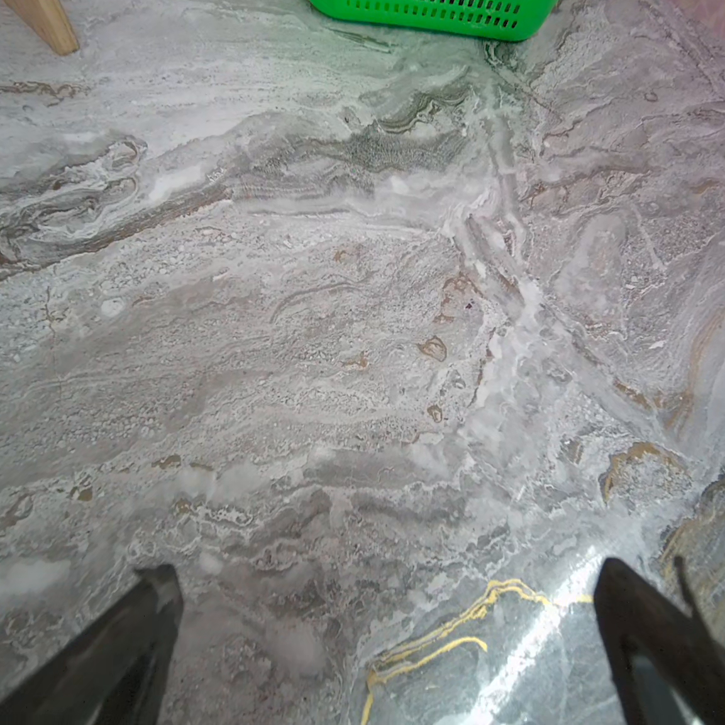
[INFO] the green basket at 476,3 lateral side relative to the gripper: right
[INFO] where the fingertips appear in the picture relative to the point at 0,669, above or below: above
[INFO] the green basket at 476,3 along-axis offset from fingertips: 0.338 m
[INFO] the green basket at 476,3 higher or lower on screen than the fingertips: higher
